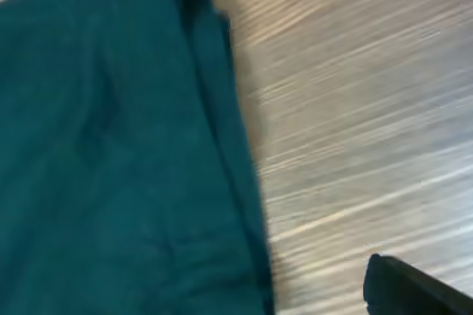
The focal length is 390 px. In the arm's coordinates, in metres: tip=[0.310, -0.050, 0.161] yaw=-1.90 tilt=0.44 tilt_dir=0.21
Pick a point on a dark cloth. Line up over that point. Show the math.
Dark cloth: at (62, 158)
Spot straight below the gripper: (247, 170)
Offset right in the image ~ -0.135 m
Offset up in the image ~ 0.003 m
Image right, in the arm's axes = (cos(yaw), sin(yaw)) = (cos(-1.90), sin(-1.90)) = (-0.323, -0.946)
Image up, in the arm's axes = (-sin(yaw), cos(yaw)) = (0.946, -0.323)
Move = offset right * image right + offset up * image up = -0.135 * (-0.323, -0.946) + 0.003 * (0.946, -0.323) = (0.046, 0.127) m
Target = tip + move = (0.310, -0.050) + (0.046, 0.127) = (0.356, 0.077) m
Length of the move = sqrt(0.046**2 + 0.127**2) = 0.135 m
Lined up before moving (within 0.02 m)? 0.135 >= 0.02, so no
